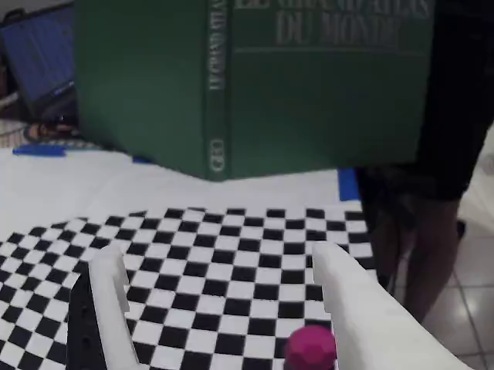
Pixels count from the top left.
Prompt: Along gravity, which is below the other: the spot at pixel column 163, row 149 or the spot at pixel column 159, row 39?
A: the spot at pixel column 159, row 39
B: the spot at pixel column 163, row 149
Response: B

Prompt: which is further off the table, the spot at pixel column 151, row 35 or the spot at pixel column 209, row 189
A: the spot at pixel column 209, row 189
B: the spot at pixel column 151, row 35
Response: B

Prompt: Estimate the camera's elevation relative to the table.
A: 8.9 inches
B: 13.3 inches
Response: A

